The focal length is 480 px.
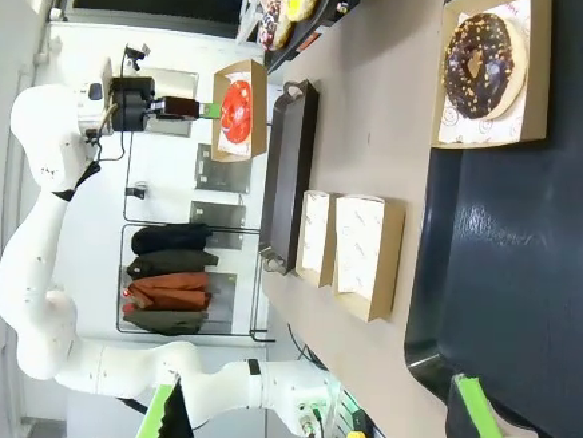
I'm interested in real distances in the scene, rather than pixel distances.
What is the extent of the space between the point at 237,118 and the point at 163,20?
13.523 feet

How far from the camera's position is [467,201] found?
0.42 meters

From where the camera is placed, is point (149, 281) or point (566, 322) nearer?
point (566, 322)

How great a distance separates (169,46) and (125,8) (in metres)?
0.60

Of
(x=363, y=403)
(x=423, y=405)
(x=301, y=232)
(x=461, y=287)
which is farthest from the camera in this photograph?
(x=301, y=232)

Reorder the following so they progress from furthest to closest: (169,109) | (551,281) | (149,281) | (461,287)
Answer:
(149,281), (169,109), (461,287), (551,281)

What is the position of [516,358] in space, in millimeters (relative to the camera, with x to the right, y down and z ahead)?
(174, 105, 335)

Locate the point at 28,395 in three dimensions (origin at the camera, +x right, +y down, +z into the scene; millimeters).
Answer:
(-2611, 1685, 4069)

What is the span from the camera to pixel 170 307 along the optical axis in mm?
4133

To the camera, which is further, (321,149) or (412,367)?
(321,149)

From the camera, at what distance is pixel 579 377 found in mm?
272

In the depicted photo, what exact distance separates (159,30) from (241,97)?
13.367 ft

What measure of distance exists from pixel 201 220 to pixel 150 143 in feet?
2.76

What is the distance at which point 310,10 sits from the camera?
49.6cm

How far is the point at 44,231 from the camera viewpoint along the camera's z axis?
0.74 metres

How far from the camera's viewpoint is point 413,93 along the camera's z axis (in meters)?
0.55

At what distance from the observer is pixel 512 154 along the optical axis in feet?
1.21

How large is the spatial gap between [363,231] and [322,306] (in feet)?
0.66

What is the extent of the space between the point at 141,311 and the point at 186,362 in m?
3.25

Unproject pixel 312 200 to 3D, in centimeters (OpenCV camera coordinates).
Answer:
(3.5, -3.2, 82.0)

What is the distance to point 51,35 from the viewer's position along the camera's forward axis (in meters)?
3.94

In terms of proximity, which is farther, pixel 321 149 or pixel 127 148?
pixel 127 148

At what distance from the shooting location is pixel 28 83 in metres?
3.79
